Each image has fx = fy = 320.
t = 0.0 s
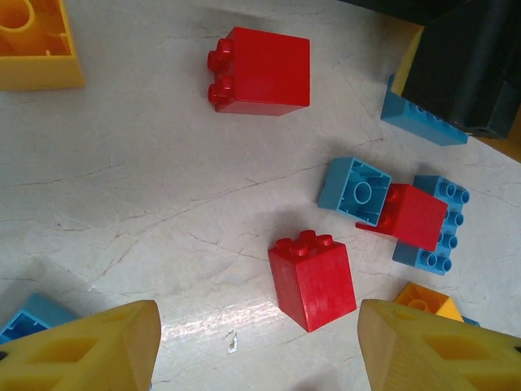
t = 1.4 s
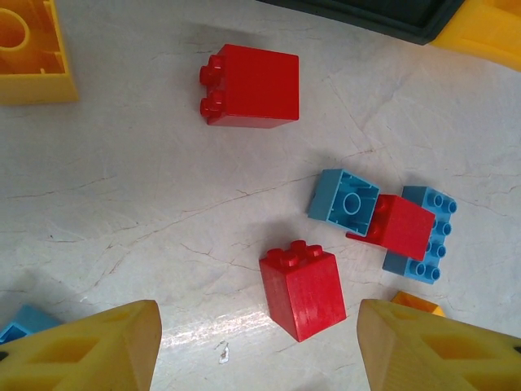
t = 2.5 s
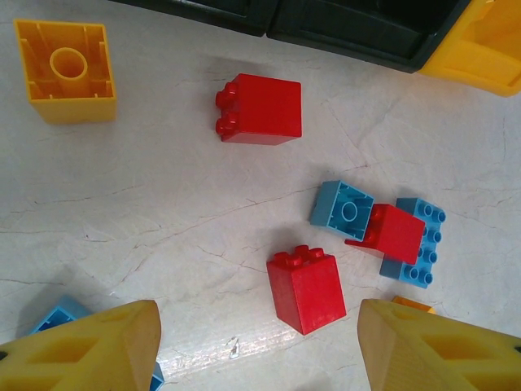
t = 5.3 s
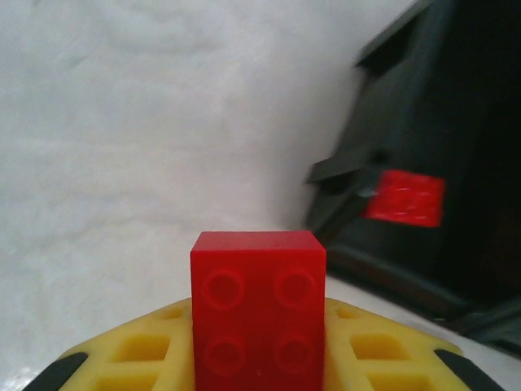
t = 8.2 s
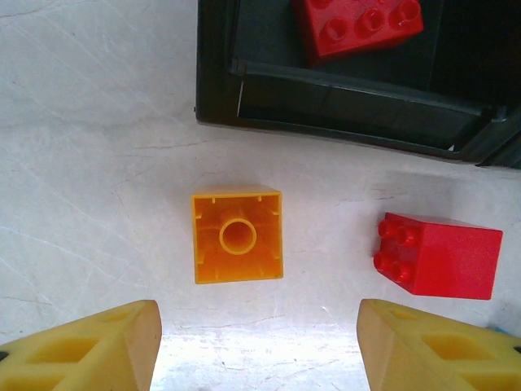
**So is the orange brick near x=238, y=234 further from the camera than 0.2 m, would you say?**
Nope

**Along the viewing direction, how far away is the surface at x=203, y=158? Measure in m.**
Its depth is about 0.150 m.

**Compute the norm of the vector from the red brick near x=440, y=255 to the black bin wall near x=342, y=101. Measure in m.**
My estimate is 0.079 m.

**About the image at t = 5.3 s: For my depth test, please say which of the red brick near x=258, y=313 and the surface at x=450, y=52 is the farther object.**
The surface at x=450, y=52 is farther.

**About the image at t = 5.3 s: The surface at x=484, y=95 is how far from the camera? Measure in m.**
I'd estimate 0.237 m.

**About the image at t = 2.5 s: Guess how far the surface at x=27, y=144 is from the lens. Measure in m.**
About 0.155 m from the camera.

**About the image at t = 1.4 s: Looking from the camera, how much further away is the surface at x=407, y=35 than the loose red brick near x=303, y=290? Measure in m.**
Roughly 0.028 m.

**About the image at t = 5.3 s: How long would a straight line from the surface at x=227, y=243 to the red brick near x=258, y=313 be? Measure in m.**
Straight line: 0.017 m.

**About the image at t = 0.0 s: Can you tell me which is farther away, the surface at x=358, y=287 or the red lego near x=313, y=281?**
My answer is the surface at x=358, y=287.

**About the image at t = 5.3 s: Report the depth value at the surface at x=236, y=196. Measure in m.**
It's about 0.202 m away.

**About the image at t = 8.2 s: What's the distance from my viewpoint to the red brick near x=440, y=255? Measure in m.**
The depth is 0.135 m.

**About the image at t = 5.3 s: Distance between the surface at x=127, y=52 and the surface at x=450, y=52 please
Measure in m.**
It comes to 0.211 m.

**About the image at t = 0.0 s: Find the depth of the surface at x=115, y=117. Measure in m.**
Approximately 0.149 m.

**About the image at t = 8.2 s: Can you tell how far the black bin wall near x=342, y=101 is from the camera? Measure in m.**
Depth: 0.115 m.

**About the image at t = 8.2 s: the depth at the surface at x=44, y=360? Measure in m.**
Roughly 0.065 m from the viewpoint.

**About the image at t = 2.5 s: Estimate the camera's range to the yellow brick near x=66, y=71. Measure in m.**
It's 0.134 m away.

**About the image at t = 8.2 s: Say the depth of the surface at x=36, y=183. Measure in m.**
Estimated at 0.142 m.

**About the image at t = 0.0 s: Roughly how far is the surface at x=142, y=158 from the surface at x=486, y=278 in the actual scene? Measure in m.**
Around 0.291 m.

